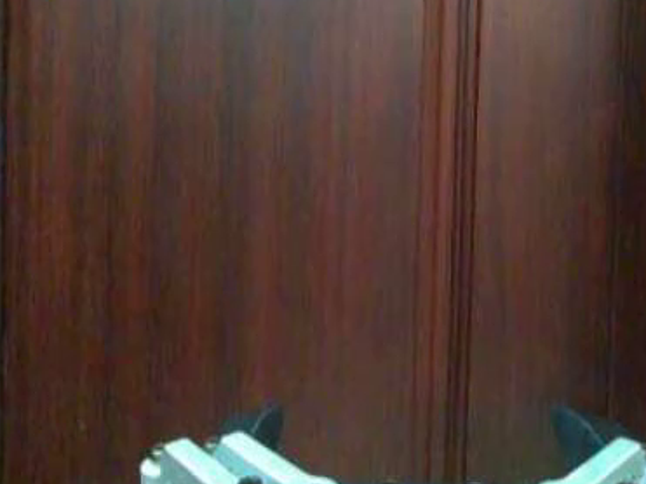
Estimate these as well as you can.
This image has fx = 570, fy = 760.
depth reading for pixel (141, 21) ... 20.1 inches.
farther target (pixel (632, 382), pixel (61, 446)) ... Pixel (61, 446).
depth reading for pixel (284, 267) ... 19.2 inches.
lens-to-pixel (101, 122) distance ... 20.4 inches.
